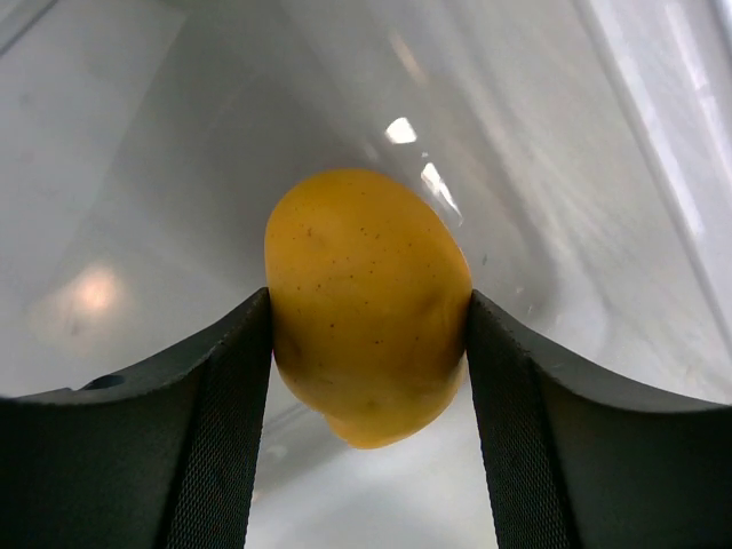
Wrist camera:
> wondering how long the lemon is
~4 inches
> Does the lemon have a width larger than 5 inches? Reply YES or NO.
NO
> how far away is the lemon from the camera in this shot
~5 inches
